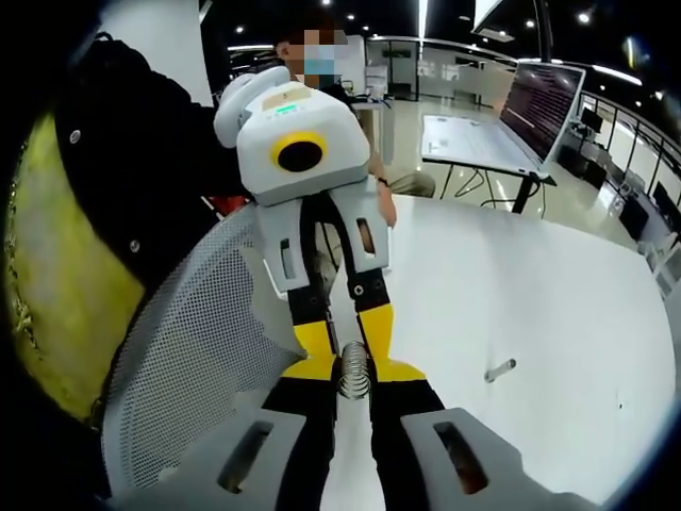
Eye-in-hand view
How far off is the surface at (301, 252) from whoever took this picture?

About 13.7 centimeters from the camera.

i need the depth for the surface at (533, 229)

Roughly 39.4 centimeters from the viewpoint.

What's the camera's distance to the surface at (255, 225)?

Somewhere near 24.1 centimeters.

